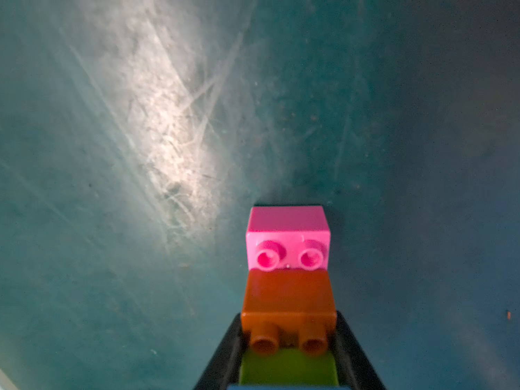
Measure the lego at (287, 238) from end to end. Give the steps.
Physical size ≈ 3.2 cm
Endpoints: (246, 239), (330, 237)
Size in the image = √((330 - 246)² + (239 - 237)²) = 84 px
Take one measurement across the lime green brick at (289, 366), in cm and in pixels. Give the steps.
Physical size ≈ 3.0 cm
Endpoints: (240, 366), (335, 367)
Size in the image = √((335 - 240)² + (367 - 366)²) = 95 px
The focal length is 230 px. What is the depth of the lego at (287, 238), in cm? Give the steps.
Distance from the camera = focal length · physical size / size in the image = 230 · 3.2 / 84 = 8.8 cm
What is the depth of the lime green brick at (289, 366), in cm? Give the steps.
Distance from the camera = focal length · physical size / size in the image = 230 · 3.0 / 95 = 7.3 cm
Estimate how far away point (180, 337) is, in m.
0.136
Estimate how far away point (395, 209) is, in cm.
10.6
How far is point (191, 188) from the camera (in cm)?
9.9
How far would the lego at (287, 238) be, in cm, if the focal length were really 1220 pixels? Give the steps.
Distance from the camera = focal length · physical size / size in the image = 1220 · 3.2 / 84 = 46.5 cm
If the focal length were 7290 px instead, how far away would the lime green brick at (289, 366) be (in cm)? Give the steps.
Distance from the camera = focal length · physical size / size in the image = 7290 · 3.0 / 95 = 230.2 cm
